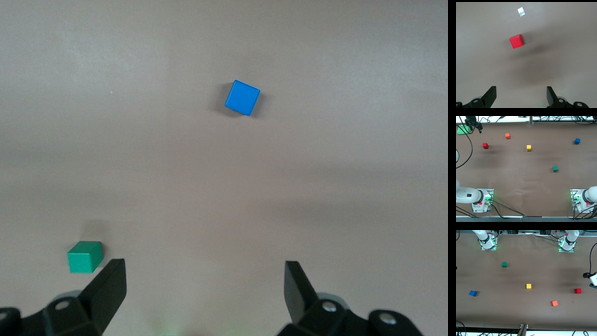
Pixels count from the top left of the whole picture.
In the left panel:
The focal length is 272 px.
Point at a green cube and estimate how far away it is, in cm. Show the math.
Pixel: (84, 255)
Edges: (85, 241), (85, 273)
Span in pixels = 273 - 241 = 32 px
Real span ≈ 6.9 cm
Distance from the camera = focal length * real span / span in pixels = 272 * 6.9 / 32 = 58.7 cm
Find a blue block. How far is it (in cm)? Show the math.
Pixel: (243, 97)
Edges: (229, 92), (255, 104)
Span in pixels = sqrt((255 - 229)^2 + (104 - 92)^2) = 29 px
Real span ≈ 5.1 cm
Distance from the camera = focal length * real span / span in pixels = 272 * 5.1 / 29 = 47.8 cm
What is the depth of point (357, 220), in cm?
59.7
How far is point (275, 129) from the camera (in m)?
0.55
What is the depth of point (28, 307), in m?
0.65
